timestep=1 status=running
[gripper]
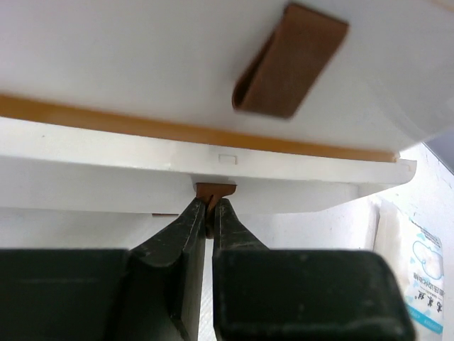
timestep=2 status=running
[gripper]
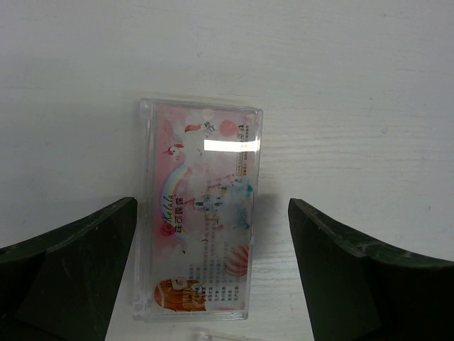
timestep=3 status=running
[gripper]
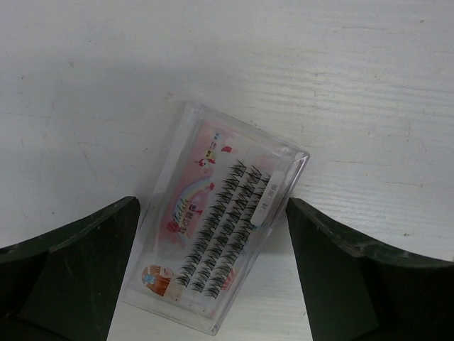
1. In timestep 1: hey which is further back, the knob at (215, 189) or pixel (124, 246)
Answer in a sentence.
The farther one is pixel (124, 246).
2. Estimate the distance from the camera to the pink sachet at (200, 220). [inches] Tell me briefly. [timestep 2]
Somewhere near 5.8 inches.
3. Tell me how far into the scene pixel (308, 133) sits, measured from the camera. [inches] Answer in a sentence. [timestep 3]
It's roughly 5.6 inches from the lens.
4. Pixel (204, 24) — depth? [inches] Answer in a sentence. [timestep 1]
I'd say 2.8 inches.
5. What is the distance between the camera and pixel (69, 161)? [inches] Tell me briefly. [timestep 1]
Estimated at 3.8 inches.
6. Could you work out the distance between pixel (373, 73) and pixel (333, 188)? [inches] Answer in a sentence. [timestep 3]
I'd say 2.4 inches.
